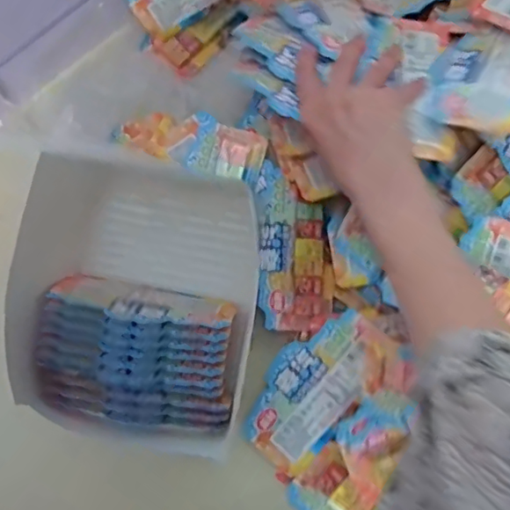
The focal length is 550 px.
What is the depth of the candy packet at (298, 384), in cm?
46.9
